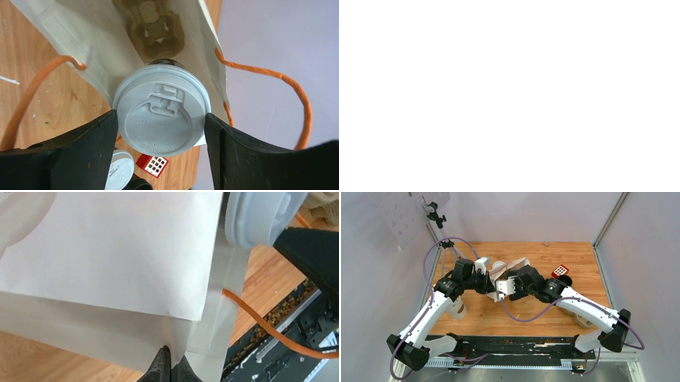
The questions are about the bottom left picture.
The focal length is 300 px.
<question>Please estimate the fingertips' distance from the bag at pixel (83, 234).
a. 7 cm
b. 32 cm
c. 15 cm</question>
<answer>a</answer>
